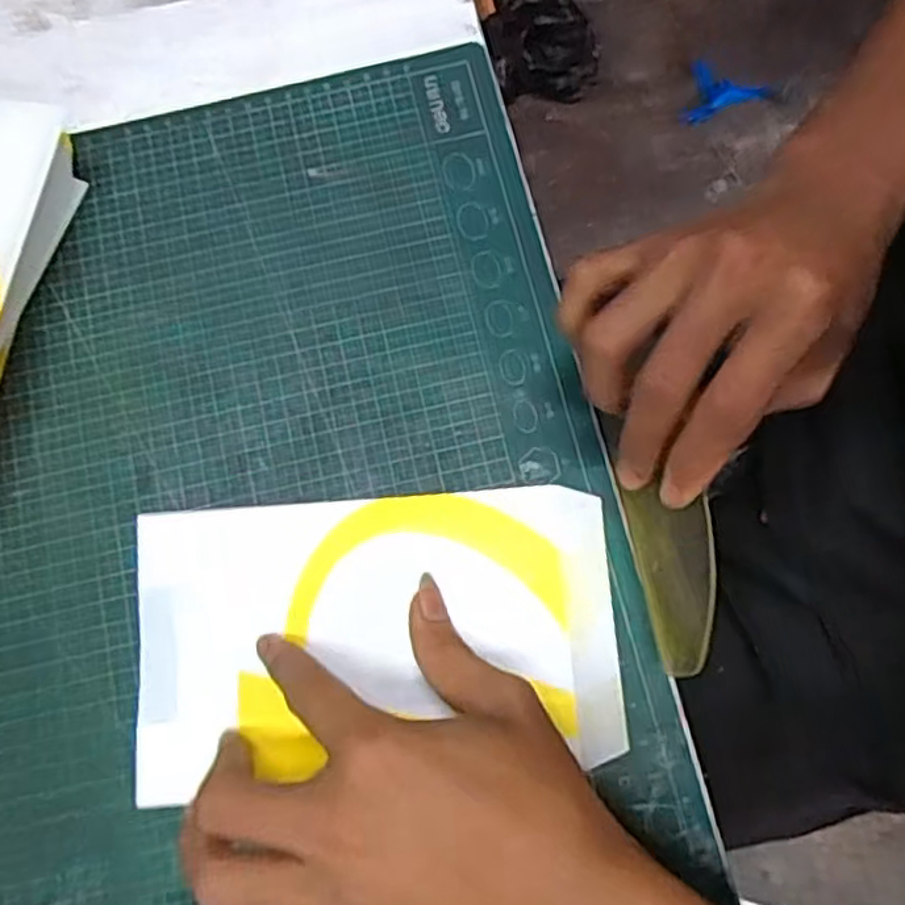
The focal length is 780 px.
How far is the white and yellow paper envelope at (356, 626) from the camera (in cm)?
32.5
